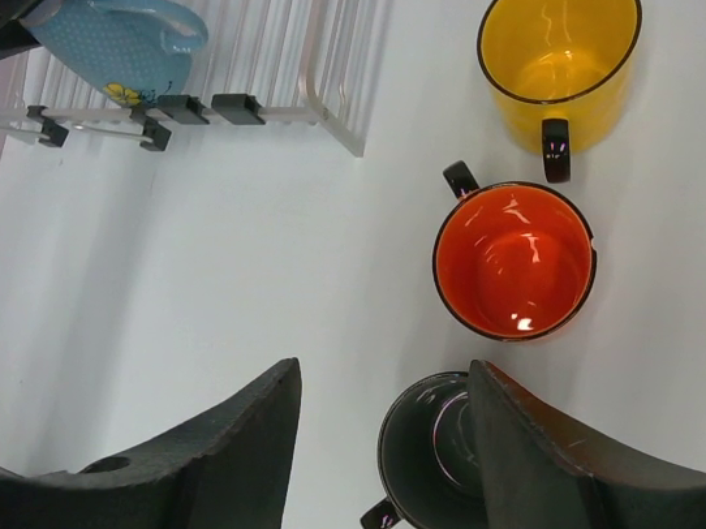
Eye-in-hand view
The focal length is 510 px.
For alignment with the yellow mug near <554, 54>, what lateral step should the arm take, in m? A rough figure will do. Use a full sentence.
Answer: The side-to-side move that centers the gripper on the yellow mug near <554, 54> is 0.11 meters right.
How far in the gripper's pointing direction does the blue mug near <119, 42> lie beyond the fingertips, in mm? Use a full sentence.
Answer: In the pointing direction, the distance still to close between the jaws and the blue mug near <119, 42> is 330 millimeters.
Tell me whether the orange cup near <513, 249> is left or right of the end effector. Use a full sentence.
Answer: In the photo, the orange cup near <513, 249> is found to the right of the gripper.
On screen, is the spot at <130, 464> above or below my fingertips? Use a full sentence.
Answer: The spot at <130, 464> appears below the fingertips in the image.
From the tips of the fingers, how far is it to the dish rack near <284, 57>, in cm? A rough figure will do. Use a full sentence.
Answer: The distance from the fingertips to the dish rack near <284, 57> is 40 centimeters.
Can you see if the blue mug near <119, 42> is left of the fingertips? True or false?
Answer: true
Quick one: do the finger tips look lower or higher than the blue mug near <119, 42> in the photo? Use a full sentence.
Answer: In the photo, the finger tips appear lower than the blue mug near <119, 42>.
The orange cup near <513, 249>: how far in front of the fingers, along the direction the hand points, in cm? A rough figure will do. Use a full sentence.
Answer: Along the gripper's pointing direction, the orange cup near <513, 249> lies ahead of the fingertips by 17 centimeters.
